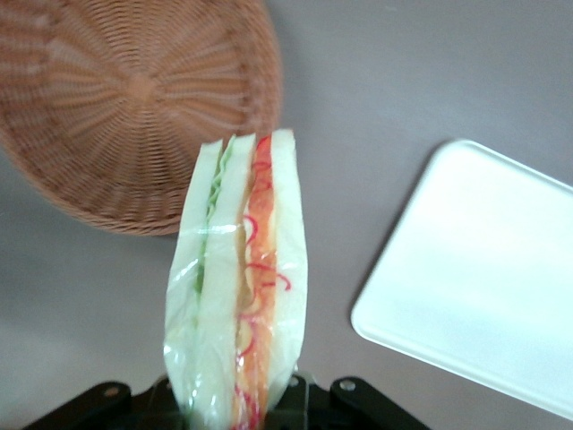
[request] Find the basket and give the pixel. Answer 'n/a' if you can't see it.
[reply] (117, 98)
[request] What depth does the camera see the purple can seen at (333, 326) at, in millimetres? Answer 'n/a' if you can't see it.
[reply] n/a
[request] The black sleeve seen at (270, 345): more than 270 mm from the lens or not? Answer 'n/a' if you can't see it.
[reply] n/a
